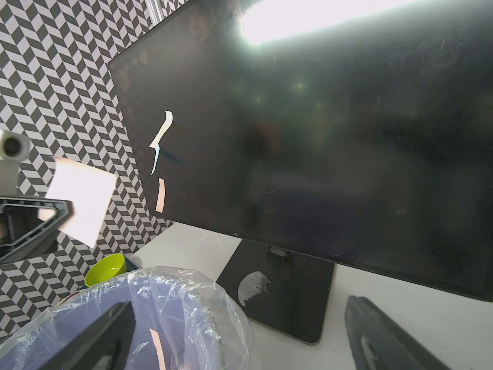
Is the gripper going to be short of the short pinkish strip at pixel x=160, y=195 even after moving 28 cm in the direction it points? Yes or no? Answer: Yes.
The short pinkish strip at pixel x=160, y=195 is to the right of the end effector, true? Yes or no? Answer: No.
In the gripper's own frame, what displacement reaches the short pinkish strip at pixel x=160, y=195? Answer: 13.6 cm left, 17.7 cm down and 37.9 cm forward.
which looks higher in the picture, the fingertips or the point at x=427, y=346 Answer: The fingertips.
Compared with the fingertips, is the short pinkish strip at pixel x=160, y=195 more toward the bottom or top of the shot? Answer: Top.
